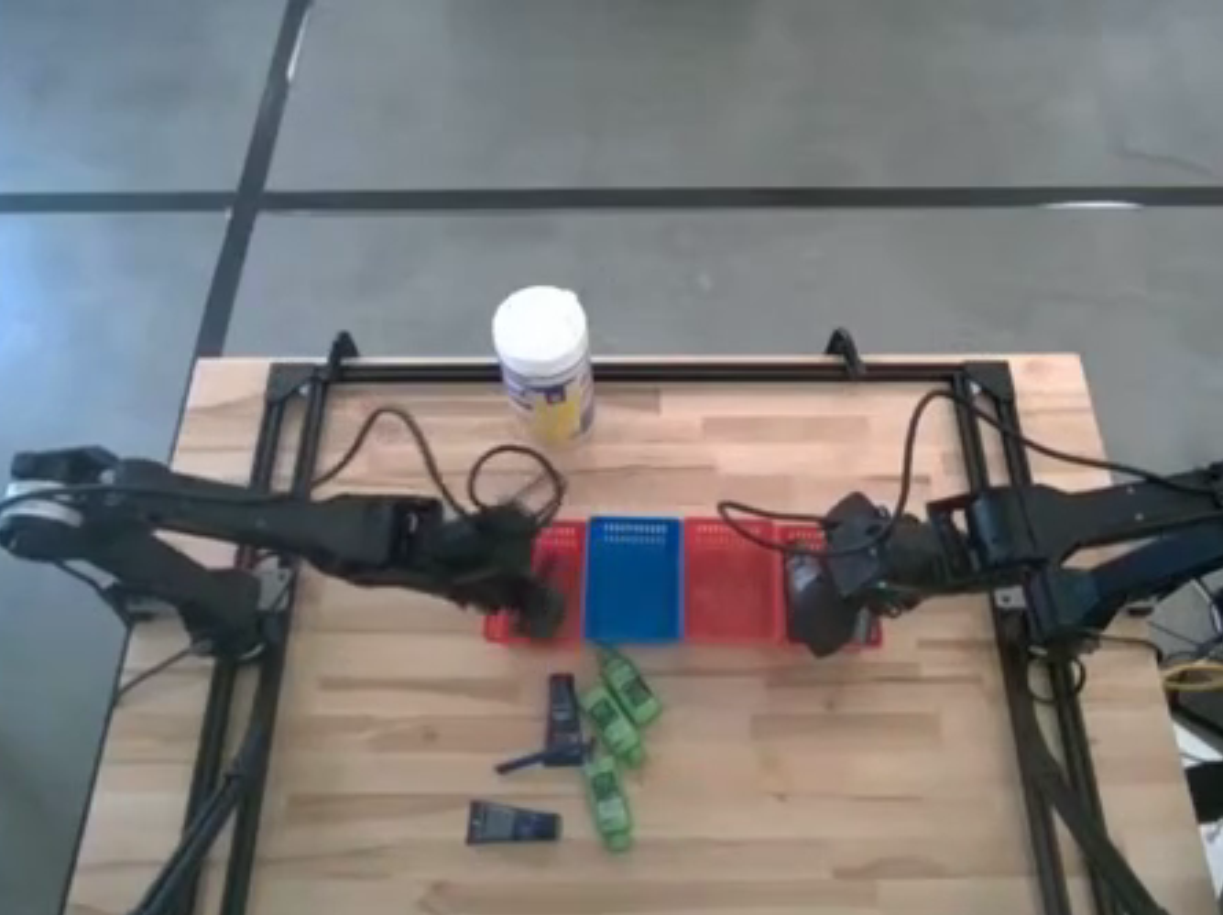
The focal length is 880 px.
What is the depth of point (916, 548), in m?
0.711
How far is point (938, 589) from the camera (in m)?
0.761
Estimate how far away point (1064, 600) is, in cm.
88.5
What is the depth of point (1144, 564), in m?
0.828
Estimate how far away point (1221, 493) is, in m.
0.670
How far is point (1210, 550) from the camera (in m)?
0.772
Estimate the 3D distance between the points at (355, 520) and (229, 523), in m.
0.100
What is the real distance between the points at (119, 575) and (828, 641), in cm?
64.7
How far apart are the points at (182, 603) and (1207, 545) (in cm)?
95.7
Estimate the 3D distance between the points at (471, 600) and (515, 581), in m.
0.051
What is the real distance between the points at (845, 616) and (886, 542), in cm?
13.4
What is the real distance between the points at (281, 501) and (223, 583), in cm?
23.1
